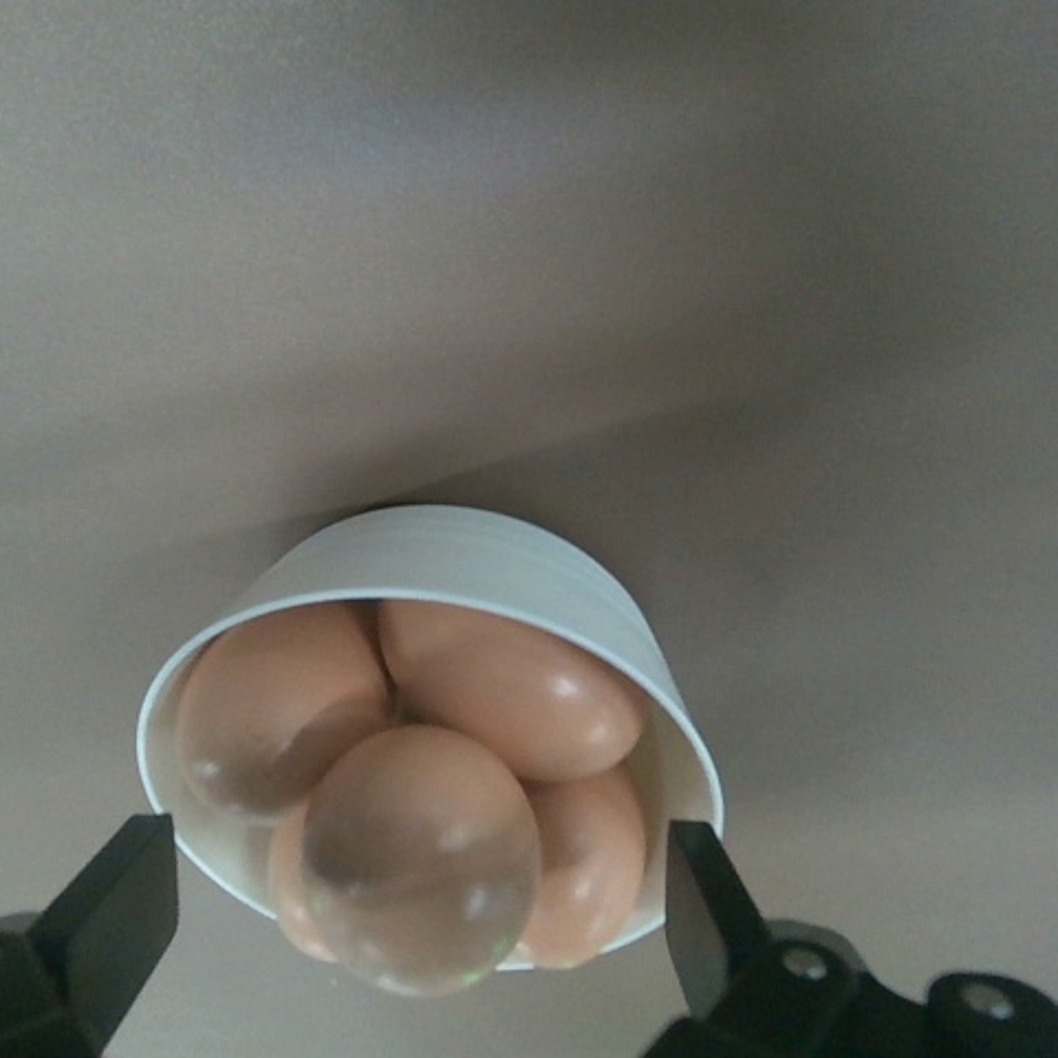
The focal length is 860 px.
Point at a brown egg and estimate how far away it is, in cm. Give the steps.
Pixel: (483, 673)
Opposite edges: (381, 628), (627, 751)
Apparent size = √((627 - 381)² + (751 - 628)²) = 275 px
Real size ≈ 5.2 cm
Depth = focal length · real size / apparent size = 860 · 5.2 / 275 = 16.3 cm
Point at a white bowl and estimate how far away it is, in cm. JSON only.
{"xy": [463, 556], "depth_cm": 15.3}
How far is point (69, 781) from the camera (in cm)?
25.1
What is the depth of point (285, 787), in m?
0.16
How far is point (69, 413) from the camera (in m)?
0.18
